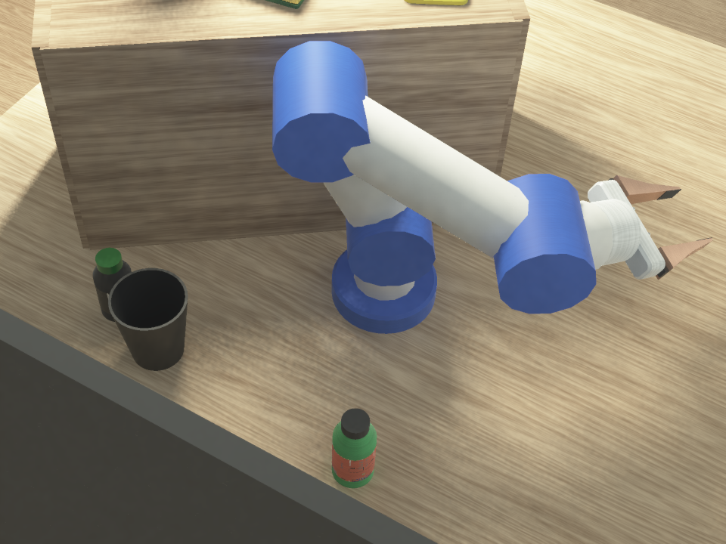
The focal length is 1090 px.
does point [204, 215] exceed 3 metres in distance from the camera
Answer yes or no.
Answer: no
quick q: the cup at [151, 309] under 0.8 metres from the cam? Answer yes or no.
Answer: no
Can you tell how far the bottle at [354, 449] is from the camera?
Answer: Around 1.14 metres.
How far away from the viewer does point [111, 11] sit?
Answer: Close to 1.19 metres.
Compute the depth of point [399, 206] in camera coordinates.
Answer: About 1.21 metres.
